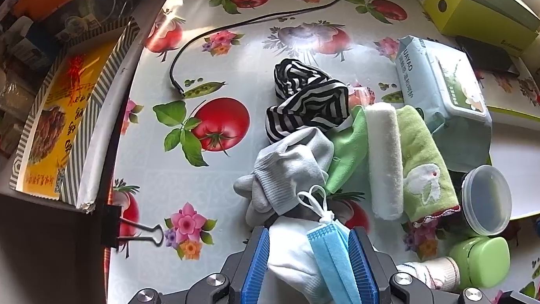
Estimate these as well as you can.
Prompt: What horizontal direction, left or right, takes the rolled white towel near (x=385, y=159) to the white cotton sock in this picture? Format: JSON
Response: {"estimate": "left"}

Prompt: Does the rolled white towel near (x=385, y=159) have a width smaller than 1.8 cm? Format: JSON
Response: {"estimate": false}

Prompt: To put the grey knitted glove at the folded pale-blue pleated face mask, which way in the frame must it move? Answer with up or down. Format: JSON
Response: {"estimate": "down"}

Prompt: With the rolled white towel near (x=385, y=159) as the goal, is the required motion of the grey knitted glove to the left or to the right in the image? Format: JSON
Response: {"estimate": "right"}

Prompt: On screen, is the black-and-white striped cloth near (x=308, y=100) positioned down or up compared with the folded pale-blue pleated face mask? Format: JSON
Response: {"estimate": "up"}

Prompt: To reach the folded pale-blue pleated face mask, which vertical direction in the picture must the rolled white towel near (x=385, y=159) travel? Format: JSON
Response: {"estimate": "down"}

